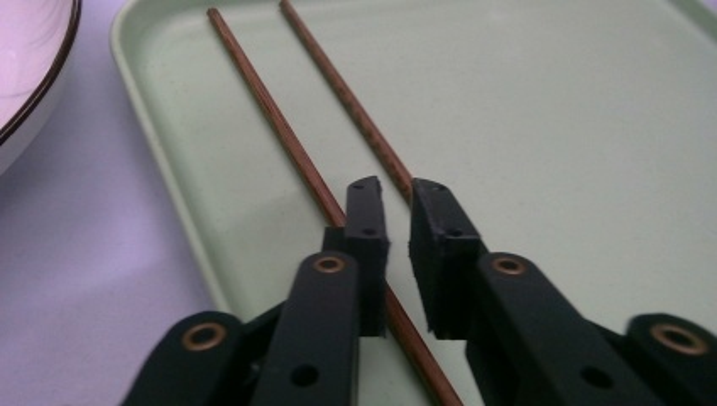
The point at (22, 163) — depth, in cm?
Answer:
Its depth is about 10.8 centimeters.
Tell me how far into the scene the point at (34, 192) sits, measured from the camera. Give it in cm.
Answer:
About 10.5 centimeters from the camera.
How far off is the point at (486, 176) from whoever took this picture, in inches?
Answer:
About 5.9 inches from the camera.
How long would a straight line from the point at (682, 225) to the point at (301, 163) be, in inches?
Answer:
Estimated: 7.0 inches.
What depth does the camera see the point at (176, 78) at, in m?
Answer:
Looks like 0.131 meters.
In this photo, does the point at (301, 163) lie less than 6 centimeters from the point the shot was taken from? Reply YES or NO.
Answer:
NO.
